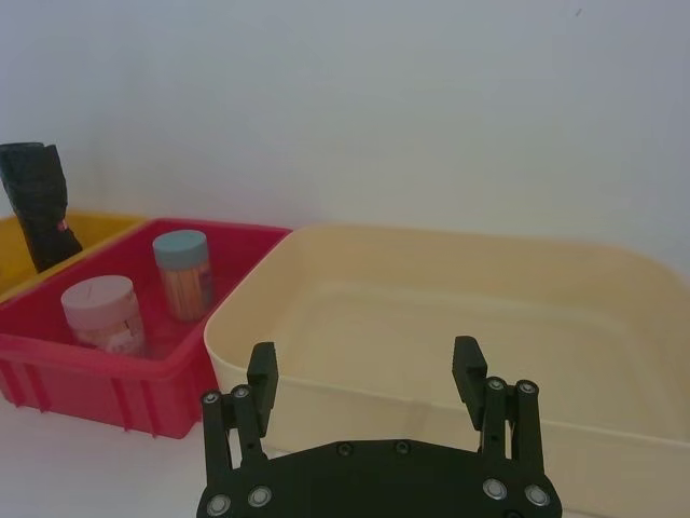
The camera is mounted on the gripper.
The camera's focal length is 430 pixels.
which of the point at x=392, y=286 and the point at x=398, y=423 does the camera see from farther away
1. the point at x=398, y=423
2. the point at x=392, y=286
2. the point at x=392, y=286
From where this photo was taken, how far away is the point at x=190, y=148?
1. 46.6 centimeters
2. 76.7 centimeters
1. 46.6 centimeters
What is the distance between the camera and the point at x=364, y=241?
1. 32.2 centimeters
2. 45.7 centimeters
2. 45.7 centimeters
For the point at x=217, y=146 and the point at x=472, y=461, whose distance to the camera is larger?
1. the point at x=472, y=461
2. the point at x=217, y=146
2. the point at x=217, y=146
Can you measure the point at x=392, y=286 to the point at x=364, y=241?
1. 1.3 centimeters
2. 6.0 centimeters
3. 2.8 centimeters
2. 6.0 centimeters
Quick one: depth of the point at x=339, y=312?
1. 44.7 centimeters
2. 66.5 centimeters
1. 44.7 centimeters
